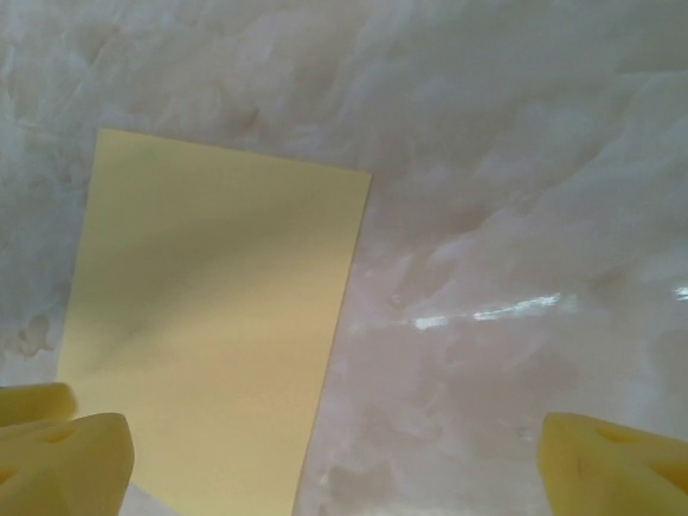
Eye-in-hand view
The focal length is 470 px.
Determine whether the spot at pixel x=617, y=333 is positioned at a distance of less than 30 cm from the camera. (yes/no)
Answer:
yes
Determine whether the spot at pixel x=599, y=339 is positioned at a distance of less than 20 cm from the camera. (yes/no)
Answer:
yes
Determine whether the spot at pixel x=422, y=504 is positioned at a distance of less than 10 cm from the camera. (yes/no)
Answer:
no
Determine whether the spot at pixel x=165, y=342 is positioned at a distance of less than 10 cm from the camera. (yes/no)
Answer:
no
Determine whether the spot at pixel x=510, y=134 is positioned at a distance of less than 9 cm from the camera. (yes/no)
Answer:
no
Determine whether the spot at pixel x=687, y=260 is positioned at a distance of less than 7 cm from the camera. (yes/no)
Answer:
no
